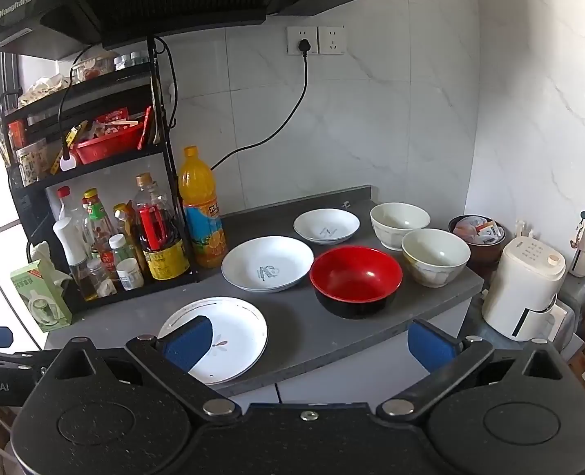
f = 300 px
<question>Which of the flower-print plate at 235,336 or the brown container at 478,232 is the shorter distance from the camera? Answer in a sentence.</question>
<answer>Out of the flower-print plate at 235,336 and the brown container at 478,232, closest to the camera is the flower-print plate.</answer>
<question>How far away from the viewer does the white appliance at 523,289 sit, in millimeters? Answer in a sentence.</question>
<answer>In this image, the depth of the white appliance at 523,289 is roughly 638 mm.</answer>
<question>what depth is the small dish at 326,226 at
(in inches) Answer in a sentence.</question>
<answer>From the lens, the small dish at 326,226 is about 33.7 in away.</answer>
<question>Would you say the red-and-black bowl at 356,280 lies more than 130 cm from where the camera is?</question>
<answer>no</answer>
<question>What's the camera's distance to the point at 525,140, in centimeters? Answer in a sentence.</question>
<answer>In this image, the depth of the point at 525,140 is roughly 85.6 cm.</answer>
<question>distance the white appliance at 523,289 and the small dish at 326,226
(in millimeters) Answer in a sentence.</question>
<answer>Measured in 3D, the distance from the white appliance at 523,289 to the small dish at 326,226 is 595 mm.</answer>
